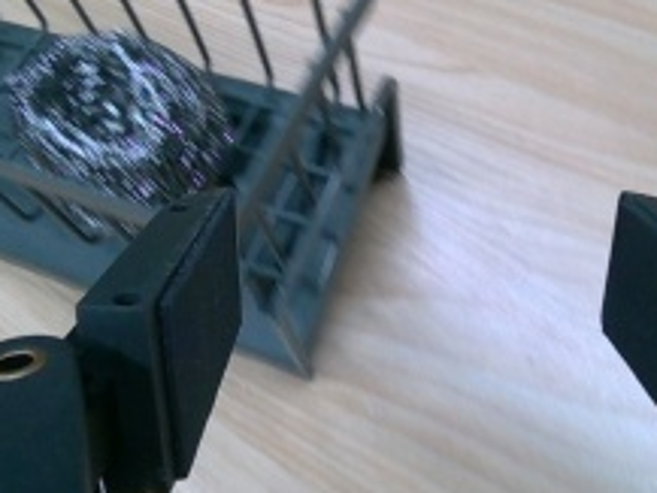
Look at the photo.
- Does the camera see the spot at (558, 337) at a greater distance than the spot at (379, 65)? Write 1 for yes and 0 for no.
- 0
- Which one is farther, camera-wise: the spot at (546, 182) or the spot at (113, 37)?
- The spot at (546, 182)
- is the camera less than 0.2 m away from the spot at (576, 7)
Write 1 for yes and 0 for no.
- 0
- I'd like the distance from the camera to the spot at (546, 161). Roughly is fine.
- 0.26 m
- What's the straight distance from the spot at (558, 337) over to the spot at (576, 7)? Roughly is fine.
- 0.16 m
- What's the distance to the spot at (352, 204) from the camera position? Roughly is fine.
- 0.23 m
